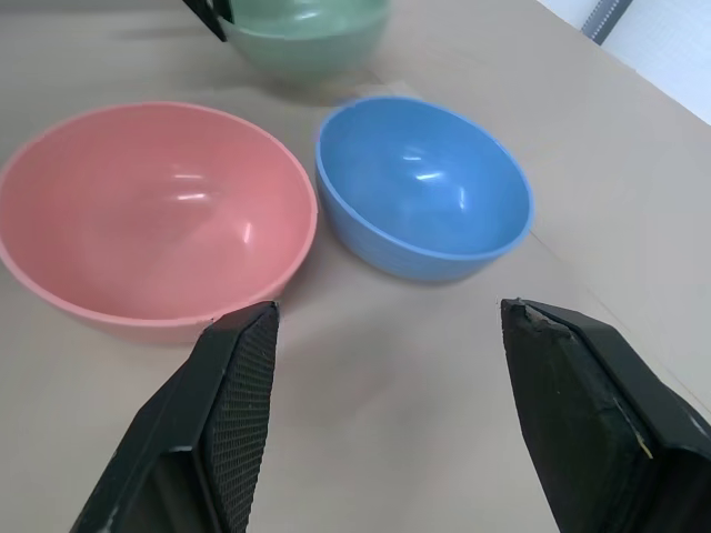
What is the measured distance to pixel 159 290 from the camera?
0.23 metres

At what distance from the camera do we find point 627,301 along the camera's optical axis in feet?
1.05

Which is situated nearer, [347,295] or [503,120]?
[347,295]

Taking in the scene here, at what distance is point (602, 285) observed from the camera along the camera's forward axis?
0.32 meters

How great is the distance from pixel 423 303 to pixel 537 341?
0.19 metres

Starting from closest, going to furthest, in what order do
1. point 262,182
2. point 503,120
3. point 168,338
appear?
point 168,338, point 262,182, point 503,120

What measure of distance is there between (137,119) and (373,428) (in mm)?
199

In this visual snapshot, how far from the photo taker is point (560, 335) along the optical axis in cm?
7.5

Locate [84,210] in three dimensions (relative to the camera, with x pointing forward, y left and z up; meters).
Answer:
(0.223, 0.136, 0.028)

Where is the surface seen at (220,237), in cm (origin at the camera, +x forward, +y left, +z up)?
(25.7, 7.6, 1.7)

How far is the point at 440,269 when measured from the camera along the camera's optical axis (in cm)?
23.6

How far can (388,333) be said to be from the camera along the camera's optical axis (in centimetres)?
25.0

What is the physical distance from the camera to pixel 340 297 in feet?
0.85

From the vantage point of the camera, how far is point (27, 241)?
186 millimetres

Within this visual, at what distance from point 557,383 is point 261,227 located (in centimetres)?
20.5

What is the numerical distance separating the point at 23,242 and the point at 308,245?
0.396 ft

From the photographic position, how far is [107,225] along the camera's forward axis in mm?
232

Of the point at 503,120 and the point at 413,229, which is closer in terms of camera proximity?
the point at 413,229

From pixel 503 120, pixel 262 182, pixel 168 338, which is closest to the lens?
pixel 168 338

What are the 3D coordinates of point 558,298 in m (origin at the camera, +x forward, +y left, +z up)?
(0.305, -0.145, -0.023)

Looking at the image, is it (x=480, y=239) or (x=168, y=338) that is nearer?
(x=168, y=338)

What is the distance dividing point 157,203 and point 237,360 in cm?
20.9

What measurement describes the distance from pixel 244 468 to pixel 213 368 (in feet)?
0.06
